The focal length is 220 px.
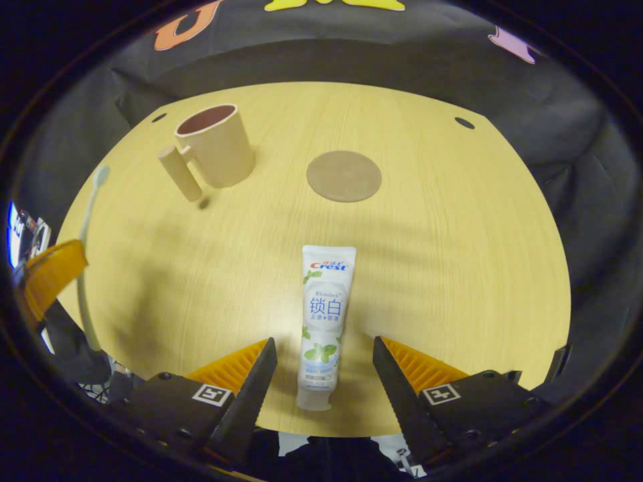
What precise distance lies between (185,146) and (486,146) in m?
0.491

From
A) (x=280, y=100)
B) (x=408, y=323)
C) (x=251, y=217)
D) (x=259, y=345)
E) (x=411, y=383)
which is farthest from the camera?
(x=280, y=100)

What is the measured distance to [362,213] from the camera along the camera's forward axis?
0.217 metres

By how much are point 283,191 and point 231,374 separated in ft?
0.675

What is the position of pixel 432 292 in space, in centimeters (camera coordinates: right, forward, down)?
(10.4, 17.7, 5.4)

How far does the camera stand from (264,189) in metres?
0.236

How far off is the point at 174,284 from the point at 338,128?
0.325 m

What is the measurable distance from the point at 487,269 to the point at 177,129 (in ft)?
1.271

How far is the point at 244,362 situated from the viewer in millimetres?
102

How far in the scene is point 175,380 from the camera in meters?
0.061

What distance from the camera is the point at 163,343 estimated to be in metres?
0.155

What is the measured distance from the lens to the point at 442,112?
1.121 ft

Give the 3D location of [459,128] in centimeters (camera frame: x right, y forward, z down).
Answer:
(27.6, 30.9, -26.1)

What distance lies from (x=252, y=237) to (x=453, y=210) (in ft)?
0.751

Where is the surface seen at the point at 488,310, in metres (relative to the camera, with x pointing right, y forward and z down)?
(0.175, 0.163, 0.081)

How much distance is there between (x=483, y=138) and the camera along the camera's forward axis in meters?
0.305

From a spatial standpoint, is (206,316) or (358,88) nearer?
(206,316)

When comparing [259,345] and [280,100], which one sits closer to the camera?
[259,345]

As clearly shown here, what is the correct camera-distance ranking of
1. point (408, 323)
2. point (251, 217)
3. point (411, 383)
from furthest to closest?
point (251, 217) → point (408, 323) → point (411, 383)

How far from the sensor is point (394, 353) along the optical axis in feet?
0.368

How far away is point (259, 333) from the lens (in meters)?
0.166

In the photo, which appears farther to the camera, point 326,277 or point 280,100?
point 280,100

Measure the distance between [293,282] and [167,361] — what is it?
0.176 metres
